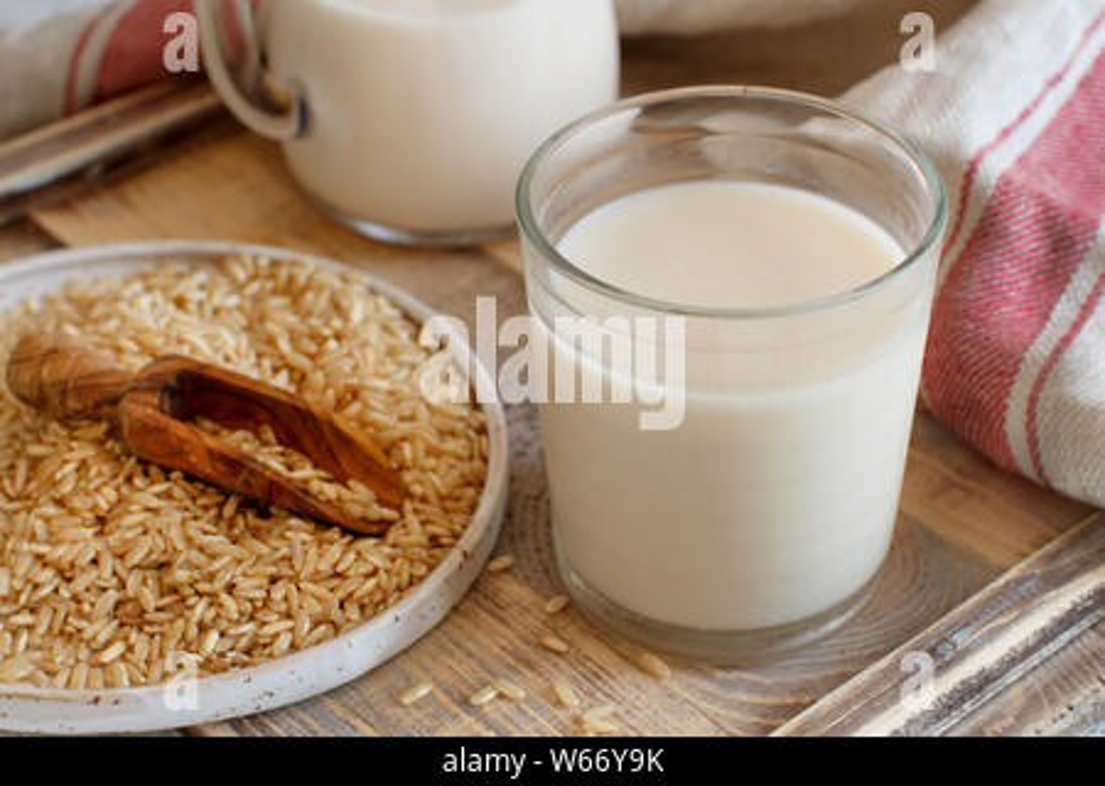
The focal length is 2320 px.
1. Could you tell me the width of the glass of rice milk at (x=725, y=359)? Answer in a sentence.
The width of the glass of rice milk at (x=725, y=359) is 7.7 cm.
2. I'd like the real length of the glass rim at (x=728, y=313), please. Answer in a sentence.
Judging from the image, the glass rim at (x=728, y=313) is about 8.4 cm long.
3. Kindly provide the distance between the glass rim at (x=728, y=313) and the glass of rice milk at (x=725, y=359). Answer in a sentence.
Measured point to point, the glass rim at (x=728, y=313) and the glass of rice milk at (x=725, y=359) are 1.2 cm apart.
